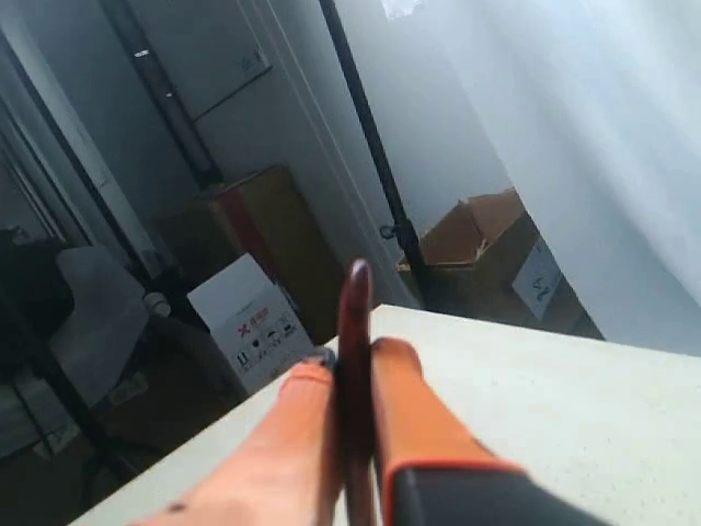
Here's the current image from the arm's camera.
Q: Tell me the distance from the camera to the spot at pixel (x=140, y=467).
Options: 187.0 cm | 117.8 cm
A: 117.8 cm
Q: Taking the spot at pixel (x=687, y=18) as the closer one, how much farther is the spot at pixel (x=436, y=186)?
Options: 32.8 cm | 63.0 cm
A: 63.0 cm
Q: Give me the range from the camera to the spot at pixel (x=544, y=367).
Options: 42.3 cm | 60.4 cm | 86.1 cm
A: 42.3 cm
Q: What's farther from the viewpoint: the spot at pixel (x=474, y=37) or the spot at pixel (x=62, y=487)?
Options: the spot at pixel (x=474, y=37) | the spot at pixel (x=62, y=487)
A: the spot at pixel (x=62, y=487)
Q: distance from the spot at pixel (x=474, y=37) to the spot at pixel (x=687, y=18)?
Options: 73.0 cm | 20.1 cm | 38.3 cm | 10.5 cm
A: 20.1 cm
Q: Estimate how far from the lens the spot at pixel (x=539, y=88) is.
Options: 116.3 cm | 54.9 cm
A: 54.9 cm
